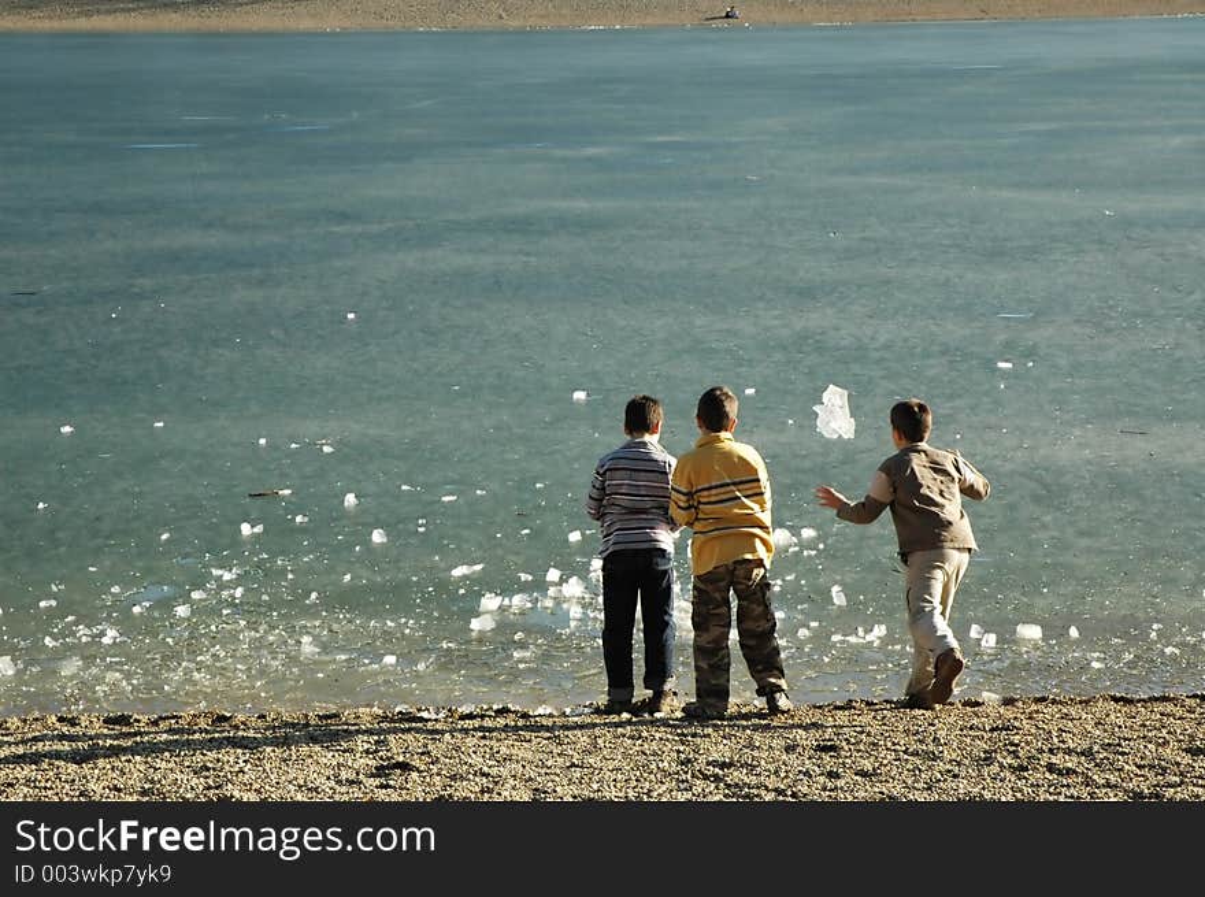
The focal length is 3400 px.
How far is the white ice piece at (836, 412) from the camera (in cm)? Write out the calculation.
Opposite edges: (833, 384), (833, 439)
Actual size: about 32.2 cm
Size in pixels = 439 - 384 = 55 px
Depth = focal length * actual size / size in pixels = 3400 * 32.2 / 55 = 1990.5 cm
